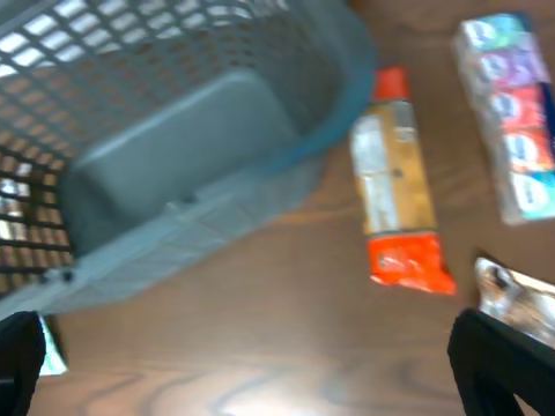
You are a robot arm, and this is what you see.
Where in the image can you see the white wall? No white wall in view
